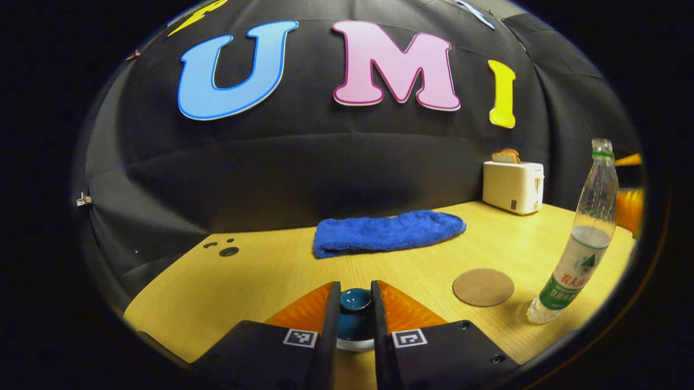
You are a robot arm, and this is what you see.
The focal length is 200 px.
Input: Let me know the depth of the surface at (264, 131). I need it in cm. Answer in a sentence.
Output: In this image, the depth of the surface at (264, 131) is roughly 37.1 cm.
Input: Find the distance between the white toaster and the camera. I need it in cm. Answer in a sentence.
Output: The distance from the camera to the white toaster is 39.1 cm.
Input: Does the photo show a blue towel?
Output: Yep
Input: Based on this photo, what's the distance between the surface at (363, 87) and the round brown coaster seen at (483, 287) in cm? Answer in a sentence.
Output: Measured in 3D, the distance from the surface at (363, 87) to the round brown coaster seen at (483, 287) is 47.5 cm.
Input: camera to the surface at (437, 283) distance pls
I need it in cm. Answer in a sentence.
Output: The range from the camera to the surface at (437, 283) is 23.1 cm.
